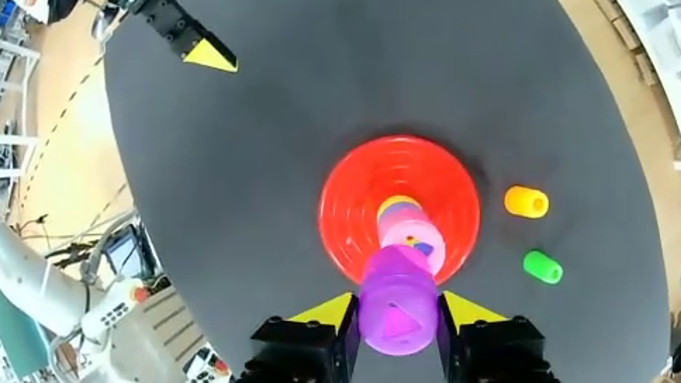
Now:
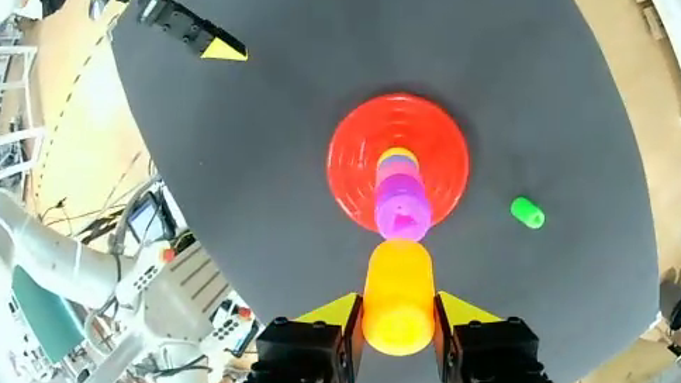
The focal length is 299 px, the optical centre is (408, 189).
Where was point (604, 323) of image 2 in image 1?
[616, 375]
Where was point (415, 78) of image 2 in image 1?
[422, 117]
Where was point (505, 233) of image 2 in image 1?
[517, 290]
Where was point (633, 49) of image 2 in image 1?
[627, 97]
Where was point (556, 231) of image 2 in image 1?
[571, 285]
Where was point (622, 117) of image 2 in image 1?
[633, 159]
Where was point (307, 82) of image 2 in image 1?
[302, 116]
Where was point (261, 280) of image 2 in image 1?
[239, 335]
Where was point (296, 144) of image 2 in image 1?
[285, 185]
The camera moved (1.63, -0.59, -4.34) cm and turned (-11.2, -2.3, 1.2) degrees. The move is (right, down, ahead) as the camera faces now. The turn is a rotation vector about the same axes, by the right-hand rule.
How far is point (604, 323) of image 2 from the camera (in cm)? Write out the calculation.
Match in image 1: (616, 375)
Lens distortion: too large to triangulate
Depth by eye ≈ 44.8 cm
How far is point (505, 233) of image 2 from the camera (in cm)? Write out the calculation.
Match in image 1: (517, 290)
Lens distortion: too large to triangulate
Depth by eye ≈ 39.3 cm
